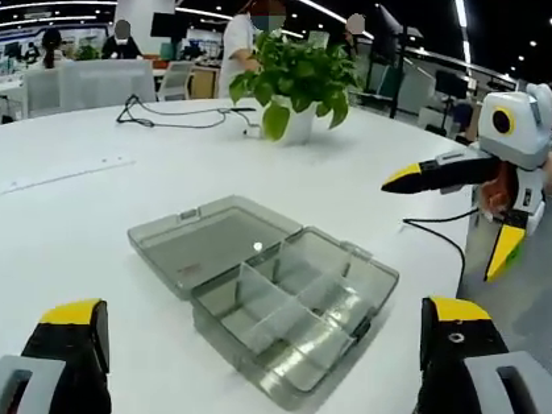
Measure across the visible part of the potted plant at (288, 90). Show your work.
True span ≈ 29.9 cm
Opposite edges: (233, 80), (347, 101)
Span in the image = sqrt((347 - 233)^2 + (101 - 80)^2) = 116 px
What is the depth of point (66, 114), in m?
0.806
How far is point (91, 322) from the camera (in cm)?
7.7
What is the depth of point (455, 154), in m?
0.243
